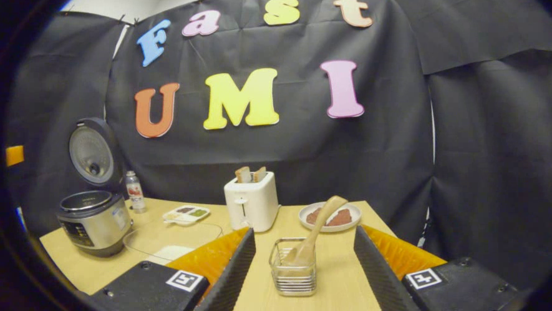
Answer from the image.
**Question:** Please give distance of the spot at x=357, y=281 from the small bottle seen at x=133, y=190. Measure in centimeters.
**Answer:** ~83.0 cm.

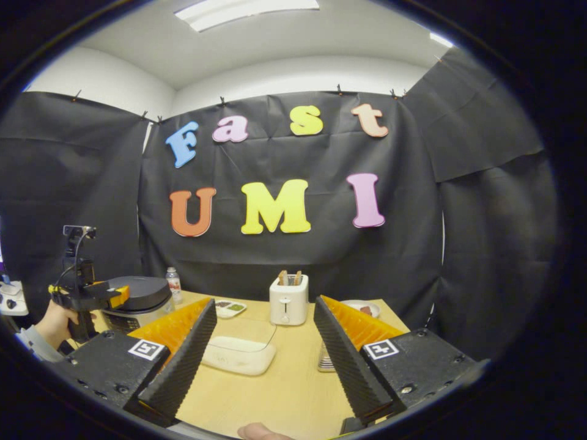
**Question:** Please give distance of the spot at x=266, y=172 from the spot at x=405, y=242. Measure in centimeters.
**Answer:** ~86.2 cm.

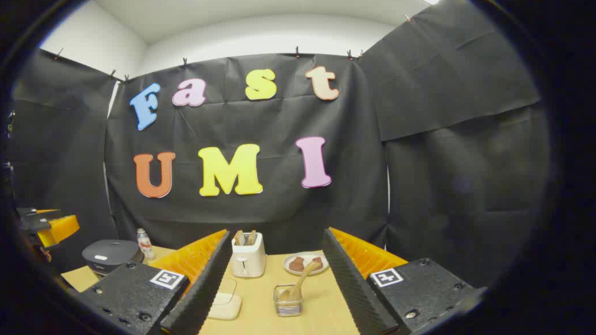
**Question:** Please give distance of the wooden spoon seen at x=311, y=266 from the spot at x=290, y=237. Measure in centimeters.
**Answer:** ~53.6 cm.

